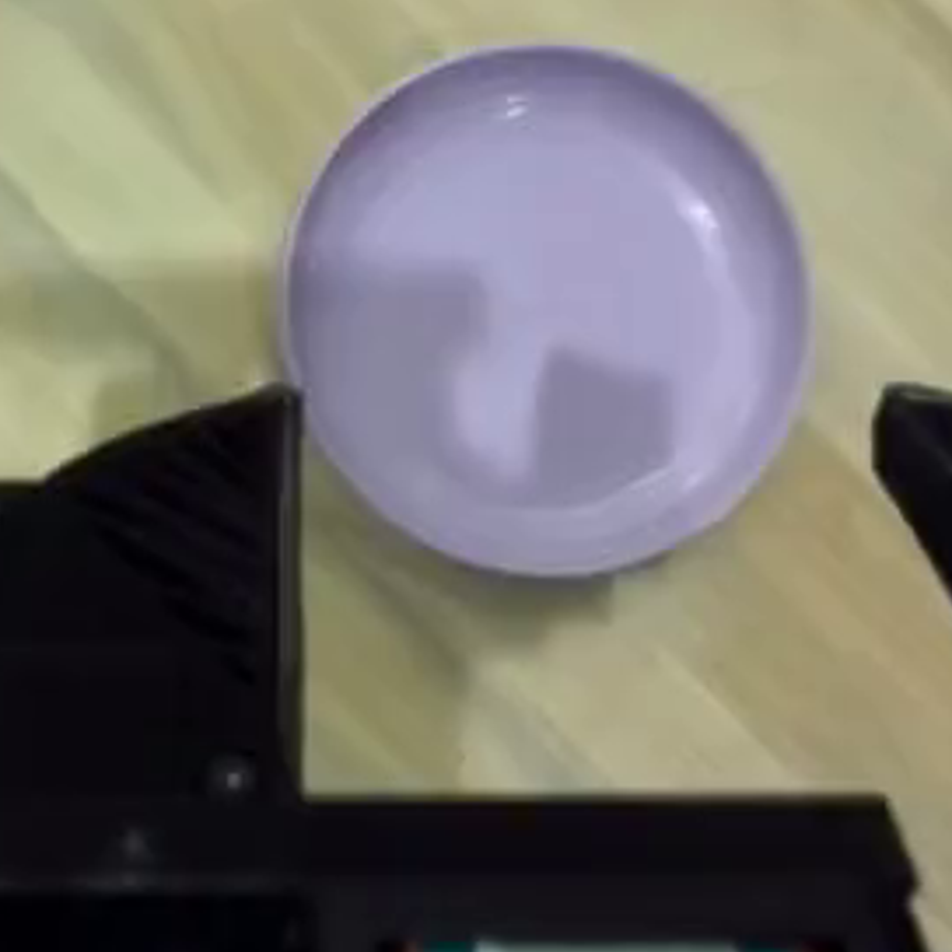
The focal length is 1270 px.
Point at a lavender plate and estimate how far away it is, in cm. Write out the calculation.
Position in the image: (540, 274)
Edges: (544, 47), (544, 575)
Apparent size = 575 − 47 = 528 px
Actual size ≈ 18.4 cm
Depth = focal length × actual size ÷ apparent size = 1270 × 18.4 ÷ 528 = 44.3 cm
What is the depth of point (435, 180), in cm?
44.8
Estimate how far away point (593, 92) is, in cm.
44.8
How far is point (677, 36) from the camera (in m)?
0.465
